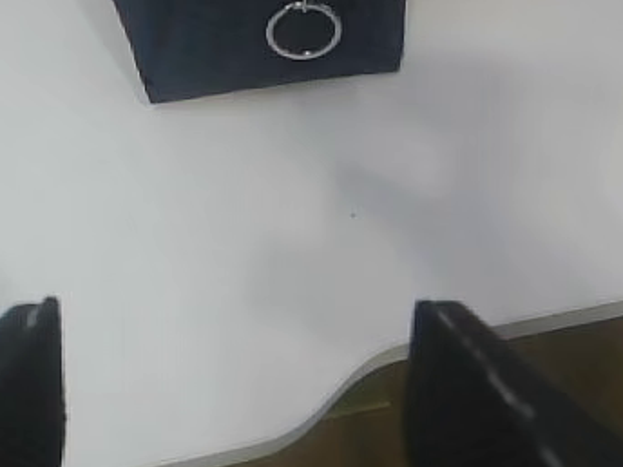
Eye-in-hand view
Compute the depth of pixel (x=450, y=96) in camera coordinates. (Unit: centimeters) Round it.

Somewhere near 39 cm.

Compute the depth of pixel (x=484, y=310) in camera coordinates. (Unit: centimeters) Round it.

Somewhere near 34 cm.

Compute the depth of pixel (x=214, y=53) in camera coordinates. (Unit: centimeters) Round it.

Somewhere near 34 cm.

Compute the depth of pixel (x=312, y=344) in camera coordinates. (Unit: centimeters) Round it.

Somewhere near 32 cm.

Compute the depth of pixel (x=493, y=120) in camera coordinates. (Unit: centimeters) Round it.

Somewhere near 39 cm.

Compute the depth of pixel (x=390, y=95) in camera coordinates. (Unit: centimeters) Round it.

Somewhere near 39 cm.

